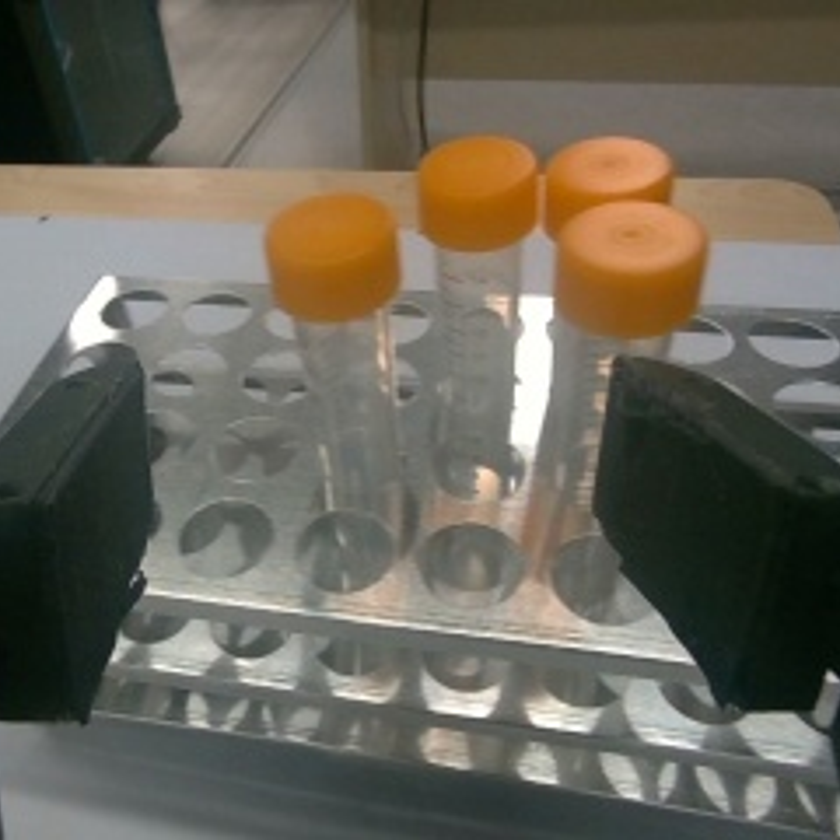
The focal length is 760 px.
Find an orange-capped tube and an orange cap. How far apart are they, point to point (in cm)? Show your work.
Orange-capped tube: at (603, 169), depth ≈ 12.7 cm
Orange cap: at (477, 169), depth ≈ 12.9 cm
Offset across the image ≈ 2.1 cm
Depth offset = 12.9 − 12.7 = 0.2 cm
Straight-line distance = √(offset across the image² + depth offset²) = √(2.1² + 0.2²) = 2.1 cm
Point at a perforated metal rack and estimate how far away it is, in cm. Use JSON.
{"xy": [460, 645], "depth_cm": 13.1}
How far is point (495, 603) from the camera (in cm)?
13.3
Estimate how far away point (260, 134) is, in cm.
212.3
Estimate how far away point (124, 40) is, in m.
1.714
